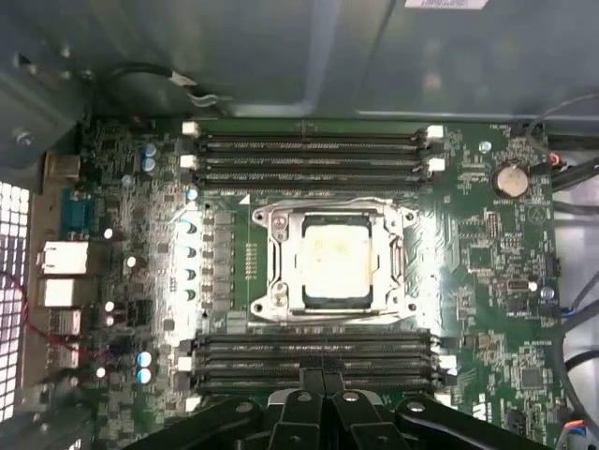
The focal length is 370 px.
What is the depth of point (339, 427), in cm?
10.2
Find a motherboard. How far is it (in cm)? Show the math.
Position in the image: (384, 250)
Edges: (98, 284), (556, 280)
Size in pixels = sqrt((556 - 98)^2 + (284 - 280)^2) = 458 px
Physical size ≈ 28.8 cm
Depth = focal length * physical size / size in pixels = 370 * 28.8 / 458 = 23.3 cm
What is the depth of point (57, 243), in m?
0.197
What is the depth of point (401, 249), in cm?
22.9
